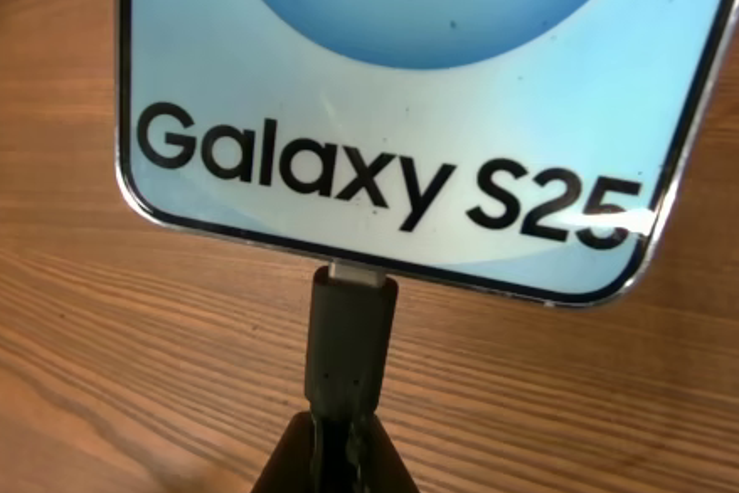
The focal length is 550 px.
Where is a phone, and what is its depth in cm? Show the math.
Pixel: (411, 101)
Edges: (118, 121), (697, 121)
Size in pixels = 697 - 118 = 579 px
Actual size: about 7.2 cm
Depth = focal length * actual size / size in pixels = 550 * 7.2 / 579 = 6.8 cm
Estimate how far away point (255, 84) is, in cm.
7.0
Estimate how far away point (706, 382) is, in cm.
25.4
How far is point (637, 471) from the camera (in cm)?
26.3
